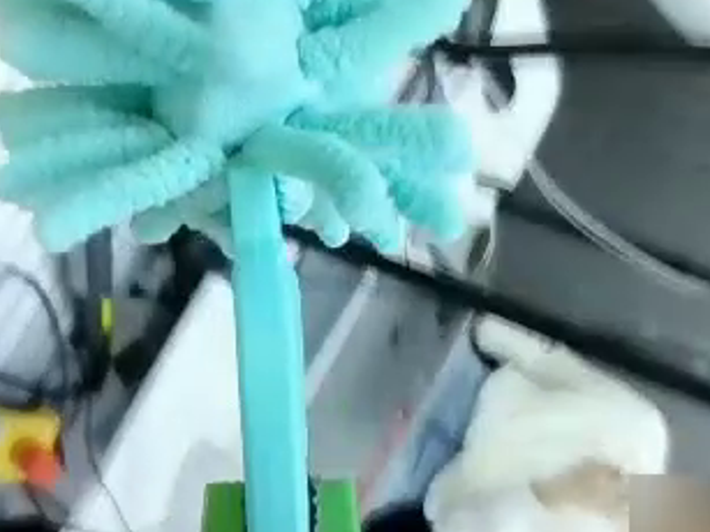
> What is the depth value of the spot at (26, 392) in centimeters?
72.7 cm
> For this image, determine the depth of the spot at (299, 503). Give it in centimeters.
12.1 cm
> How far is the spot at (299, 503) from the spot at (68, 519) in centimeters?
73.3 cm
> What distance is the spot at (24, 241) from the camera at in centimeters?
68.4 cm
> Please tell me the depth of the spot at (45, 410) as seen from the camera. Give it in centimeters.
74.0 cm
